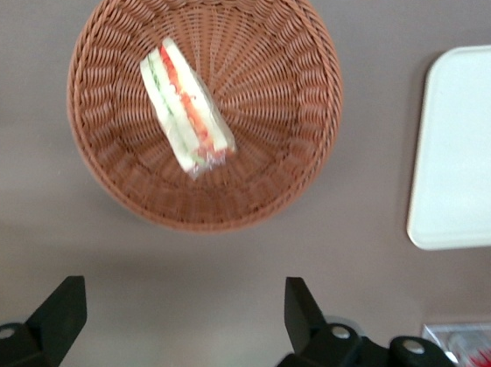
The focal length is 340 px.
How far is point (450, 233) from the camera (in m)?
0.47
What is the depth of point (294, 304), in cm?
12.7
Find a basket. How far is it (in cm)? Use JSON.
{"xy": [298, 159], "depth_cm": 39.9}
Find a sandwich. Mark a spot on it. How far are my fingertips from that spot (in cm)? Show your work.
Where the fingertips would meet: pixel (188, 281), depth ~ 16.3 cm
Sandwich: pixel (184, 108), depth ~ 32.0 cm
Forward = object depth - fingertip depth = 32.0 - 16.3 = 15.7 cm
Right of the fingertips ~ -1.5 cm
Down from the fingertips ~ -11.3 cm
Total distance = sqrt(forward**2 + right**2 + down**2) = sqrt(15.7**2 + (-1.5)**2 + (-11.3)**2) = 19.4 cm
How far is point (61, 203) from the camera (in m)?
0.45
